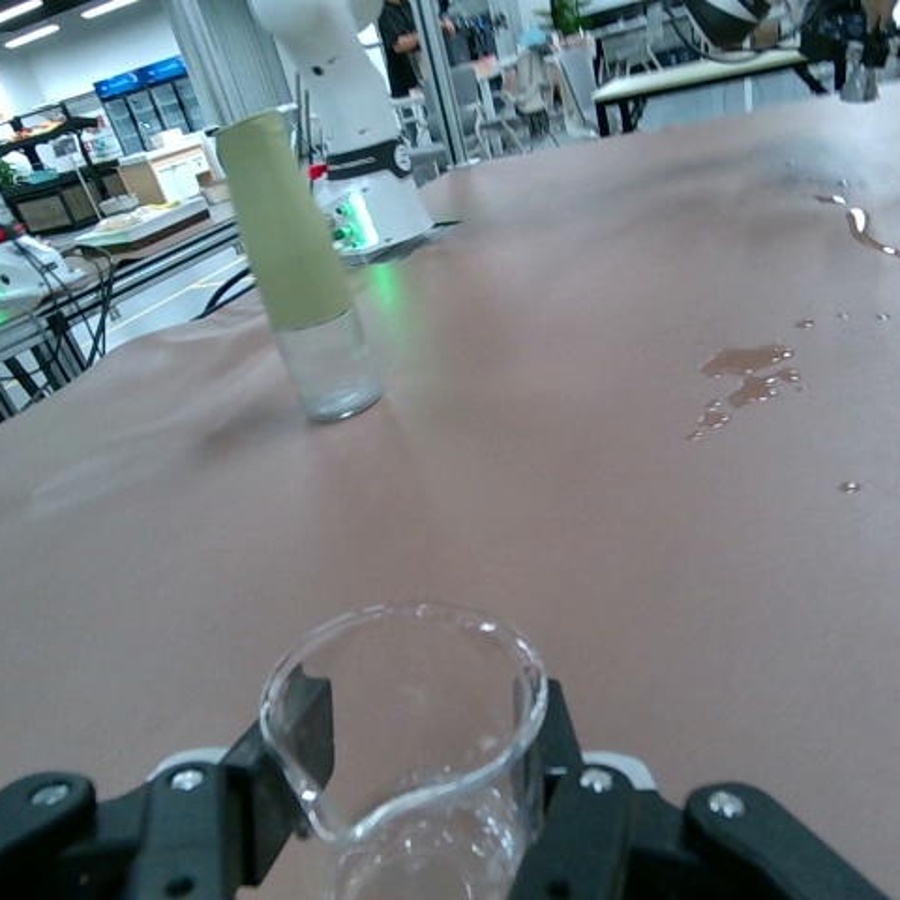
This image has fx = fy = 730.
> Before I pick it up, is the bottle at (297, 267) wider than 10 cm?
no
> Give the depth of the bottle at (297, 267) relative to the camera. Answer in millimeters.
The camera is 547 mm from the bottle at (297, 267).
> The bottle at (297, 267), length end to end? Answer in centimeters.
Probably 23.2 cm.
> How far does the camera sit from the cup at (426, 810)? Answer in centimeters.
Estimated at 13.5 cm.
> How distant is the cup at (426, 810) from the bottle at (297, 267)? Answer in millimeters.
About 478 mm, straight-line.
